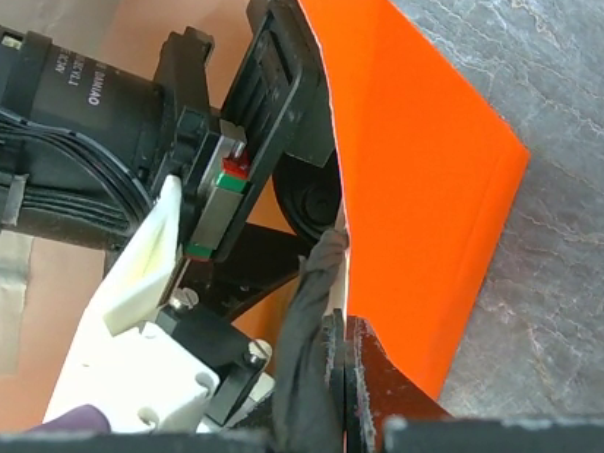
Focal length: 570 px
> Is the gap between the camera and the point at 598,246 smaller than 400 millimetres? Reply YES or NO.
YES.
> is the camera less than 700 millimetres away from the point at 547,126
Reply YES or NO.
YES.
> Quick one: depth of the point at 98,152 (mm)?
168 millimetres.
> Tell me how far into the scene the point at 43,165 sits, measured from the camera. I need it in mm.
168 millimetres.
